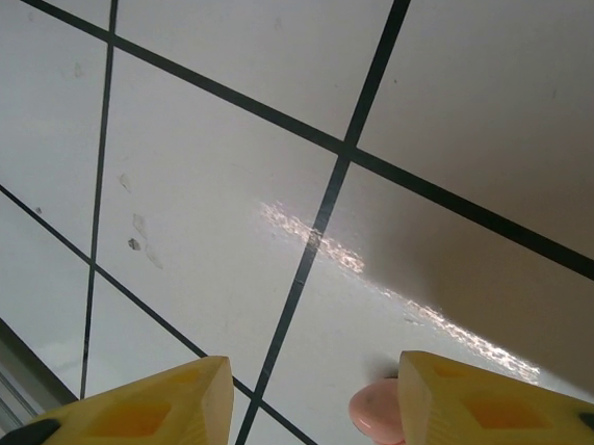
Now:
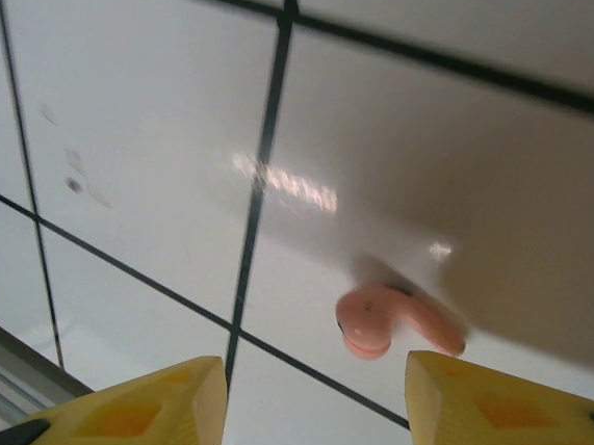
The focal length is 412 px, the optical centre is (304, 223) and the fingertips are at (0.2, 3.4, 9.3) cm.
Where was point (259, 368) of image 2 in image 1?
[272, 438]
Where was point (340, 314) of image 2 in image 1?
[355, 408]
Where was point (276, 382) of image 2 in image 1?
out of view
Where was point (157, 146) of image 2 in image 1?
[216, 227]
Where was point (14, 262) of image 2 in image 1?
[61, 297]
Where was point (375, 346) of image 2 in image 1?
[387, 441]
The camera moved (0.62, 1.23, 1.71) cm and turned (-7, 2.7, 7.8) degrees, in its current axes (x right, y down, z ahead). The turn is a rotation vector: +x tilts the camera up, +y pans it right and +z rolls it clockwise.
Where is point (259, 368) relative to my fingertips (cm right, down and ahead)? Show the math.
Match in image 1: (272, 438)
Lens distortion: small
With the camera's turn undone = (272, 438) rotated by (7, -2.7, -7.8) degrees = (279, 382)
Shift in x = 279 - 259 = 20 px
Pixels from centre = 279 - 304 = -25 px
Depth = (focal length · move right - pixels from centre · move ahead) / shift = (412 · 0.62 - (-25) · 1.71) / 20 = (255.44 - (-42.75)) / 20 = 298.19 / 20 = 14.9 cm
Right of the camera = (x - centre x) · depth / focal length = (259 - 304) · 14.9 / 412 = -1.6 cm
Down from the camera = (y - centre y) · depth / focal length = (368 - 223) · 14.9 / 412 = 5.2 cm
Offset = (right, down, depth) - fingertips = (-1.6, 5.2, 14.9) - (0.2, 3.4, 9.3) = (-1.8, 1.8, 5.6) cm
Between the fingers? no
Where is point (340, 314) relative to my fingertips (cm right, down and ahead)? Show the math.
Match in image 1: (355, 408)
Lens distortion: small
With the camera's turn undone = (355, 408) rotated by (7, -2.7, -7.8) degrees = (354, 343)
Shift in y = 343 - 314 = 29 px
Pixels from centre = 343 - 223 = 120 px
Depth = (focal length · move down - pixels from centre · move ahead) / shift = (412 · 1.23 - 120 · 1.71) / 29 = (506.76 - 205.2) / 29 = 301.56 / 29 = 10.4 cm
Right of the camera = (x - centre x) · depth / focal length = (340 - 304) · 10.4 / 412 = 0.9 cm
Down from the camera = (y - centre y) · depth / focal length = (314 - 223) · 10.4 / 412 = 2.3 cm
Offset = (right, down, depth) - fingertips = (0.9, 2.3, 10.4) - (0.2, 3.4, 9.3) = (0.7, -1.1, 1.1) cm
Between the fingers? maybe
